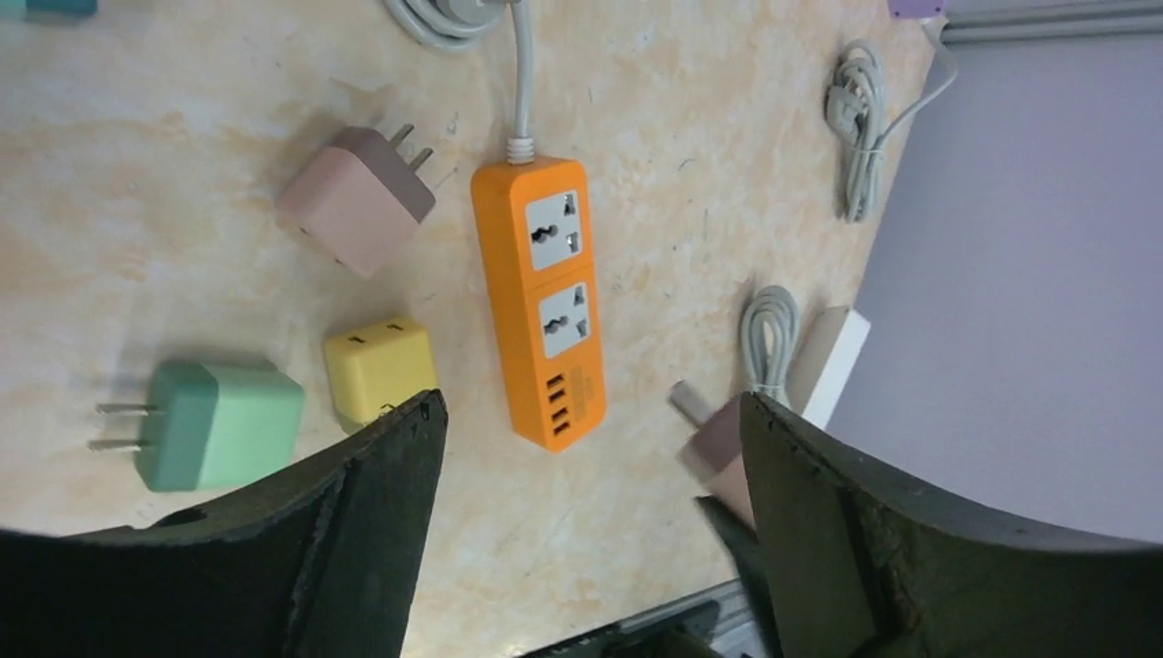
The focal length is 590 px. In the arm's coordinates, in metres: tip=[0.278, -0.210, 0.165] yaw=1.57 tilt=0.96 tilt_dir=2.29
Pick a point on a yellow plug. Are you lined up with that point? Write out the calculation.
Yellow plug: at (381, 370)
Where the gripper would land if lowered straight down: (327, 301)
Error right in the picture: about 0.009 m
Error up in the picture: about -0.027 m
Picture right, in the arm's axes = (cos(yaw), sin(yaw)) = (cos(1.57), sin(1.57)) = (0.001, 1.000)
Picture up, in the arm's axes = (-sin(yaw), cos(yaw)) = (-1.000, 0.001)
Move = error right * picture right + error up * picture up = 0.009 * (0.001, 1.000) + (-0.027) * (-1.000, 0.001) = (0.027, 0.009) m
Goal = tip + move = (0.278, -0.210) + (0.027, 0.009) = (0.305, -0.201) m
Length of the move = sqrt(0.027^2 + 0.009^2) = 0.028 m
Lined up (within 0.02 m)? 0.028 >= 0.02, so no
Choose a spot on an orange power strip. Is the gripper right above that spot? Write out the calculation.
Orange power strip: at (531, 202)
Where the gripper would land if lowered straight down: (327, 301)
Error right in the picture: about 0.086 m
Error up in the picture: about 0.038 m
Picture right, in the arm's axes = (cos(yaw), sin(yaw)) = (cos(1.57), sin(1.57)) = (0.001, 1.000)
Picture up, in the arm's axes = (-sin(yaw), cos(yaw)) = (-1.000, 0.001)
Move = error right * picture right + error up * picture up = 0.086 * (0.001, 1.000) + 0.038 * (-1.000, 0.001) = (-0.038, 0.086) m
Goal = tip + move = (0.278, -0.210) + (-0.038, 0.086) = (0.240, -0.124) m
Length of the move = sqrt((-0.038)^2 + 0.086^2) = 0.094 m
Lined up (within 0.02 m)? 0.094 >= 0.02, so no
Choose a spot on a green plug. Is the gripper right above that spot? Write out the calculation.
Green plug: at (224, 410)
Where the gripper would land if lowered straight down: (327, 301)
Error right in the picture: about -0.051 m
Error up in the picture: about -0.025 m
Picture right, in the arm's axes = (cos(yaw), sin(yaw)) = (cos(1.57), sin(1.57)) = (0.001, 1.000)
Picture up, in the arm's axes = (-sin(yaw), cos(yaw)) = (-1.000, 0.001)
Move = error right * picture right + error up * picture up = -0.051 * (0.001, 1.000) + (-0.025) * (-1.000, 0.001) = (0.025, -0.051) m
Goal = tip + move = (0.278, -0.210) + (0.025, -0.051) = (0.303, -0.261) m
Length of the move = sqrt(0.025^2 + (-0.051)^2) = 0.057 m
Lined up (within 0.02 m)? 0.057 >= 0.02, so no
